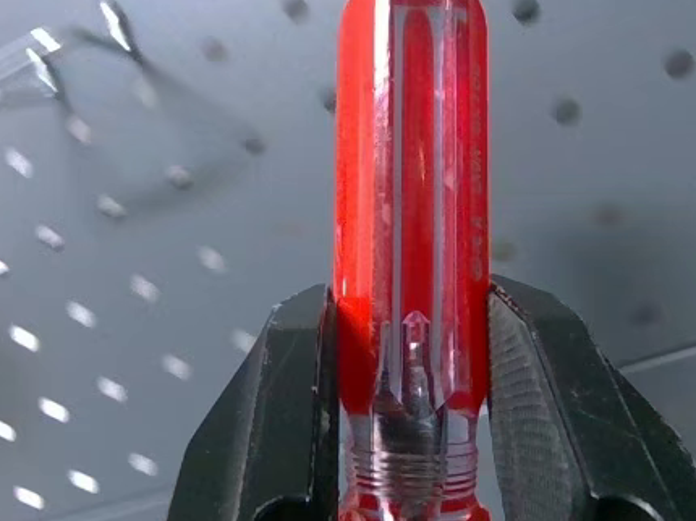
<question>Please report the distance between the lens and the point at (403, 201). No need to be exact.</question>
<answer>Depth: 95 mm.</answer>
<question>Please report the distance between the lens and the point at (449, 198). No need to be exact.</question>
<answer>Depth: 95 mm.</answer>
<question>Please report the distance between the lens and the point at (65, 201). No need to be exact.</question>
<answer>Depth: 168 mm.</answer>
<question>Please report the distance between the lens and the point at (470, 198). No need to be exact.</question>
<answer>Depth: 97 mm.</answer>
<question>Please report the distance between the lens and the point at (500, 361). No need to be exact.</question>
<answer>Depth: 93 mm.</answer>
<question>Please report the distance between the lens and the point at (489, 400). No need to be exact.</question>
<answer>Depth: 100 mm.</answer>
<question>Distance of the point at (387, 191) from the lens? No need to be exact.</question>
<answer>Somewhere near 96 mm.</answer>
